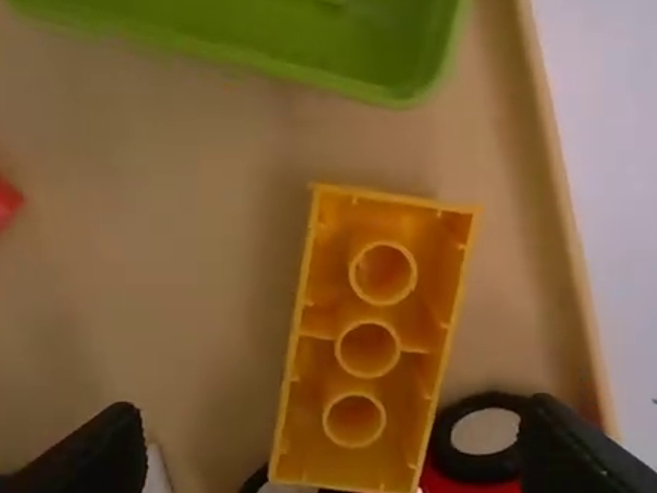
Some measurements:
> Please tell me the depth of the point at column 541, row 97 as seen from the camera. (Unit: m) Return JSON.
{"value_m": 0.129}
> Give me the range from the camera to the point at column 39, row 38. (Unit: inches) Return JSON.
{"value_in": 4.9}
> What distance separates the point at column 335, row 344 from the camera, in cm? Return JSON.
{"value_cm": 12.1}
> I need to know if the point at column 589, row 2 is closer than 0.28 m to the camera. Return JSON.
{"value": true}
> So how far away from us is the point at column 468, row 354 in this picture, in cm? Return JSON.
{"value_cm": 14.6}
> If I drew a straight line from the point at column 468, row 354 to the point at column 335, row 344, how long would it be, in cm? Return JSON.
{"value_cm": 4.2}
